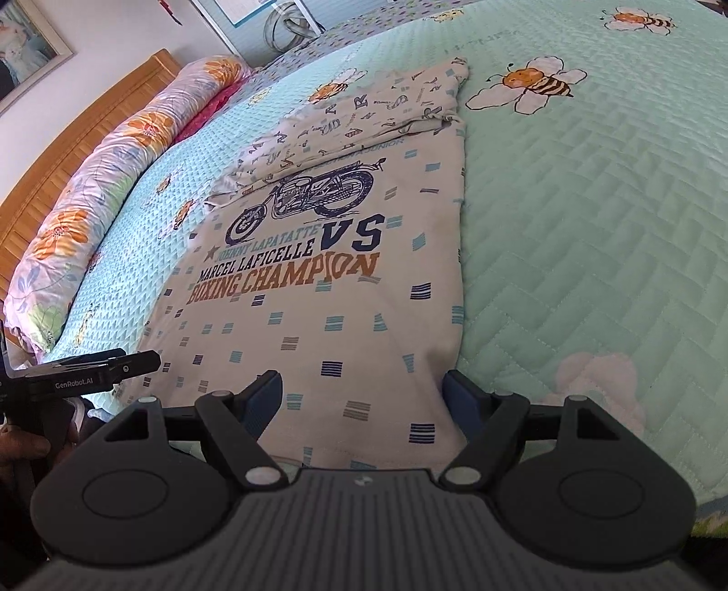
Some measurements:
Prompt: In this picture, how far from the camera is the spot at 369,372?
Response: Maybe 17.4 cm.

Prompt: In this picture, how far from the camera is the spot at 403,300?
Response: Maybe 18.9 cm.

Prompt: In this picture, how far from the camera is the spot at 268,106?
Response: Maybe 69.6 cm.

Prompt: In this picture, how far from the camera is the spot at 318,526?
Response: Maybe 4.4 cm.

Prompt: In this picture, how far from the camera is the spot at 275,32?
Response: Maybe 193.4 cm.

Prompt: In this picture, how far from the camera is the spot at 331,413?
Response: Maybe 17.0 cm.

